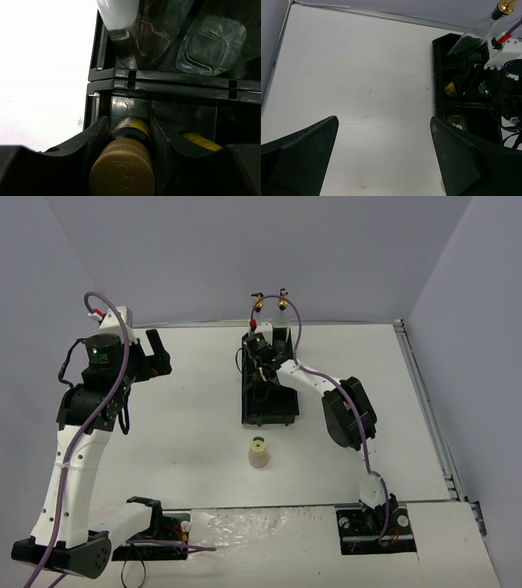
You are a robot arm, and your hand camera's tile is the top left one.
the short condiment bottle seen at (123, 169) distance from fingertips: 80 millimetres
